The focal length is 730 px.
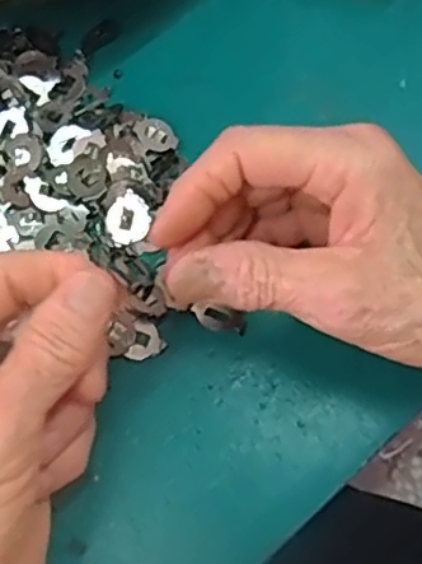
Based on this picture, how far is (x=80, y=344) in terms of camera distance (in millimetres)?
226

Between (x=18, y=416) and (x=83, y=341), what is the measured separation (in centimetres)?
2.9

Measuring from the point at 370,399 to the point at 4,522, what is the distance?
14.1cm

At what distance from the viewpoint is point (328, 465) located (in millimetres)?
282

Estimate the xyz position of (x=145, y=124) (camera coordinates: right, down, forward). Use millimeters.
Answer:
(-29, -69, 312)

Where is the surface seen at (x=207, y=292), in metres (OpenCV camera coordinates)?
(-0.001, 0.003, 0.243)

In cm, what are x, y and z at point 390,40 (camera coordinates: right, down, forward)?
(8.4, -11.2, 33.2)

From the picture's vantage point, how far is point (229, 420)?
286 mm

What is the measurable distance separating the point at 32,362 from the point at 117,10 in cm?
20.3

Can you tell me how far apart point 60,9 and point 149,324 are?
0.168 metres

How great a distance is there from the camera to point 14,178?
30.1 cm

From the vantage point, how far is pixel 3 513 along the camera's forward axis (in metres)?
0.210

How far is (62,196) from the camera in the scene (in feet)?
1.003

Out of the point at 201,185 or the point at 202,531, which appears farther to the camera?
the point at 202,531

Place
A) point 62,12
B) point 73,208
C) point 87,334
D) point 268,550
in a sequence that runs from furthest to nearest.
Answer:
point 62,12, point 73,208, point 268,550, point 87,334

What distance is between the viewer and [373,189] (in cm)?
22.5

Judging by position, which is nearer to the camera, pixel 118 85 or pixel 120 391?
pixel 120 391

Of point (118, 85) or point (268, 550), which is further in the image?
point (118, 85)

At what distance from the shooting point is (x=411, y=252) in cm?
22.7

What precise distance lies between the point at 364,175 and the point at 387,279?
32 millimetres

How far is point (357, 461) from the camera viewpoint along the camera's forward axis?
0.283m

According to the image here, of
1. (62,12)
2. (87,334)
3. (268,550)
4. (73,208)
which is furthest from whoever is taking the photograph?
(62,12)
